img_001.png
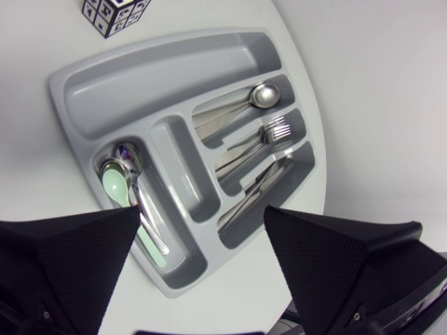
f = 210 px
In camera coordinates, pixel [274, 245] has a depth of 0.096 m.
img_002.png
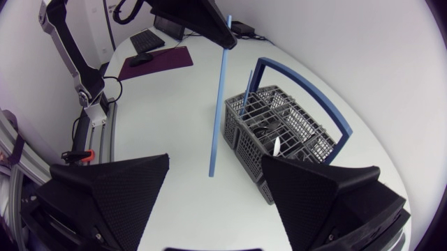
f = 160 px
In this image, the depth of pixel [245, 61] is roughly 0.702 m.
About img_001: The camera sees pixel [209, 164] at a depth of 0.241 m.
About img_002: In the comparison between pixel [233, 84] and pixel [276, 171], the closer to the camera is pixel [276, 171].
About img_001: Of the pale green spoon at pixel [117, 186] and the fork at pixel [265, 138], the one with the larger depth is the fork.
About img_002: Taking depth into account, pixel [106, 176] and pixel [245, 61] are 0.738 m apart.
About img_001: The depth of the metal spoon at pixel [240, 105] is 0.326 m.
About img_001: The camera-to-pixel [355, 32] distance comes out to 0.385 m.
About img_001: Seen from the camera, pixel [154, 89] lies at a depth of 0.243 m.
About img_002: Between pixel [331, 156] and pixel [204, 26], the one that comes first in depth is pixel [204, 26].
